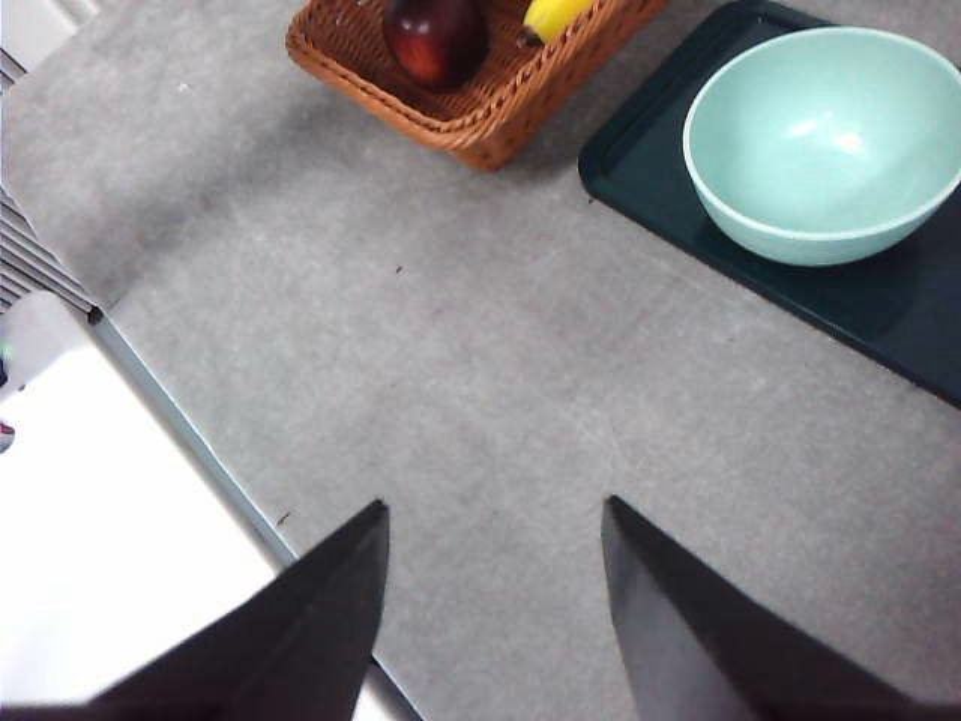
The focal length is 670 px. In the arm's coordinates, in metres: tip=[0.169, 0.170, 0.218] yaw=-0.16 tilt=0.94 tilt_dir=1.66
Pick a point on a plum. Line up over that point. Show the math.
Plum: pixel (437, 33)
Where the gripper would land: (641, 652)
Offset right in the picture ≈ -0.076 m
Offset up in the picture ≈ 0.340 m
Picture right, in the arm's axes = (cos(yaw), sin(yaw)) = (cos(-0.16), sin(-0.16)) = (0.987, -0.159)
Picture up, in the arm's axes = (-sin(yaw), cos(yaw)) = (0.159, 0.987)
Move = offset right × picture right + offset up × picture up = -0.076 × (0.987, -0.159) + 0.340 × (0.159, 0.987) = (-0.021, 0.348) m
New position = tip + move = (0.169, 0.170) + (-0.021, 0.348) = (0.148, 0.518) m
Length of the move = √((-0.021)² + 0.348²) = 0.349 m
Lined up already (within 0.02 m)? 0.349 ≥ 0.02, so no
